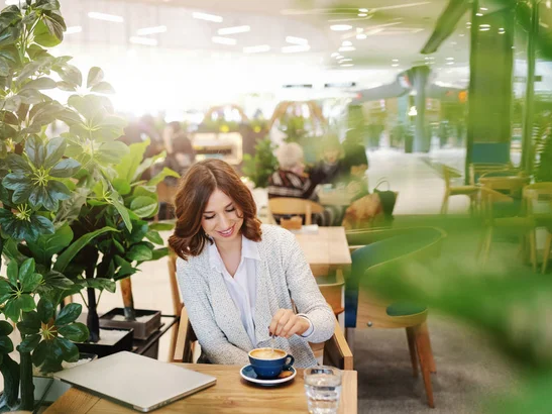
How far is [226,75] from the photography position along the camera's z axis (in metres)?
7.98

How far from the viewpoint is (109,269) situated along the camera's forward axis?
2329 millimetres

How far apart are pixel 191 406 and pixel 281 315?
438 millimetres

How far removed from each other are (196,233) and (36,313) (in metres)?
0.77

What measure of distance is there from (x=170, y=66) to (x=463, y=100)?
927 centimetres

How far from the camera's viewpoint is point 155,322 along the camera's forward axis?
2.82 m

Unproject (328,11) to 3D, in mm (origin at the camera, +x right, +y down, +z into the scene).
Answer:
(22, -84, 259)

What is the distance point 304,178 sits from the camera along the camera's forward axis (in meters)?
4.87

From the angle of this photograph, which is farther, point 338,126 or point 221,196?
point 221,196

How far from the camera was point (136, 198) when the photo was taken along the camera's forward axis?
2.41 m

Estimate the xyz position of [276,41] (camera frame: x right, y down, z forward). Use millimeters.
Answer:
(0, -100, 366)

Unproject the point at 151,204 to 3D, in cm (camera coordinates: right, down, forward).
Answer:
(-50, -1, 241)

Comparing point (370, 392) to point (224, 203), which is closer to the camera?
point (224, 203)

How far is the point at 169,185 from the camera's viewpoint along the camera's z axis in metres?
7.87

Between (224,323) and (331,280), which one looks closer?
(224,323)

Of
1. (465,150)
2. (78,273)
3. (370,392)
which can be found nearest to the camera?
(465,150)

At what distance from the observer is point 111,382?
160 centimetres

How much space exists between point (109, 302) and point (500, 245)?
17.1 ft

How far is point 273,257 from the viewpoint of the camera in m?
2.31

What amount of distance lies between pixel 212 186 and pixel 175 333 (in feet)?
3.91

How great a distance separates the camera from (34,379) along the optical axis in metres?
1.97

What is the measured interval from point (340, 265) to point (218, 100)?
18.8ft

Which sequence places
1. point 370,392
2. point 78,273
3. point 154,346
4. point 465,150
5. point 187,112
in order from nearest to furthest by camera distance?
point 465,150, point 78,273, point 154,346, point 370,392, point 187,112
